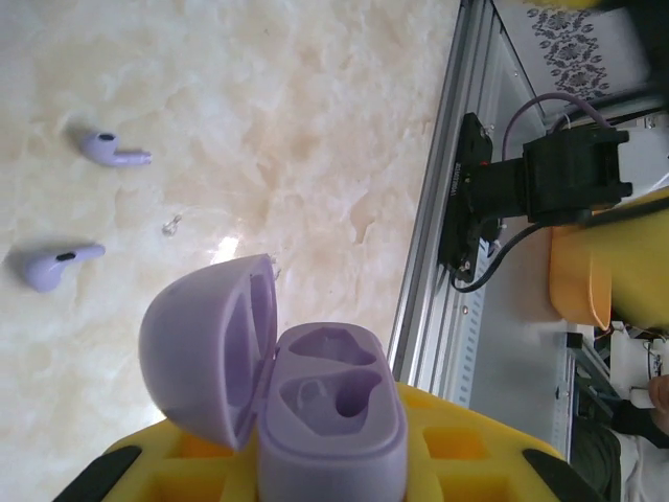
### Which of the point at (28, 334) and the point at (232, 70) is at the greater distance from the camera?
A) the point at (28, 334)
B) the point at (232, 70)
B

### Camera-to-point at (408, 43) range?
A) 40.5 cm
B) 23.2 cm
A

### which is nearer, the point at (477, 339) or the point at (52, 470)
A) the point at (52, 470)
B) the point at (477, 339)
A

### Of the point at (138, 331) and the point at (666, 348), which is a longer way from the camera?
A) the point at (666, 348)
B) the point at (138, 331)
A

